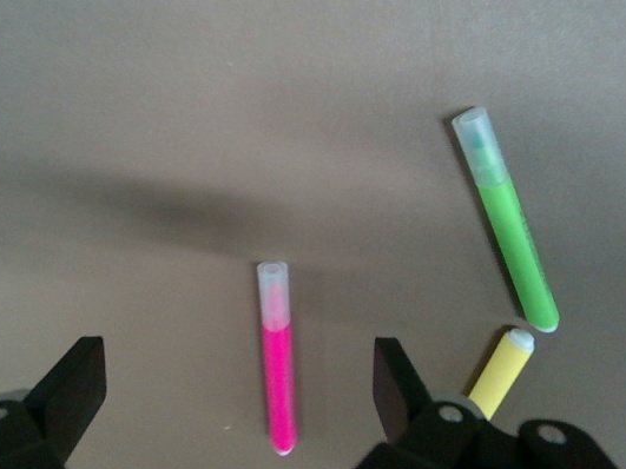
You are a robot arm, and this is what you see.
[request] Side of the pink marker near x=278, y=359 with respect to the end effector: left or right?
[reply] Right
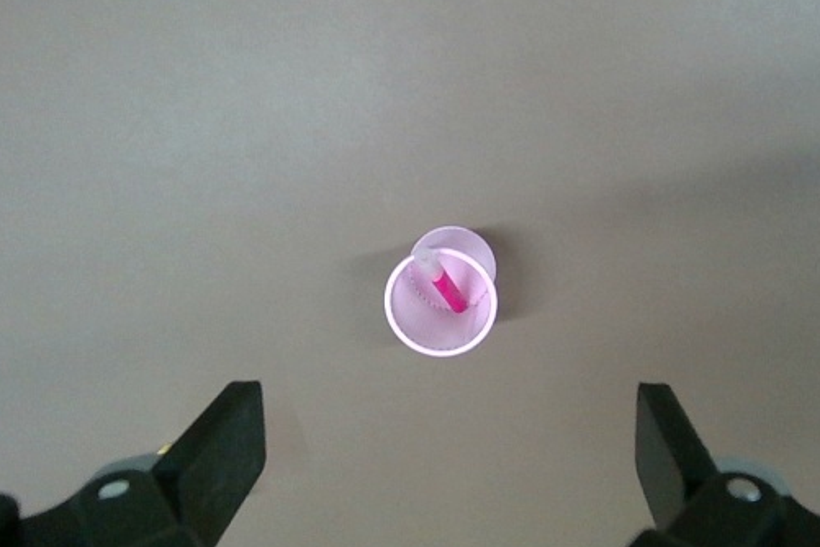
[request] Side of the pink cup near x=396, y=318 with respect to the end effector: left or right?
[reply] Left
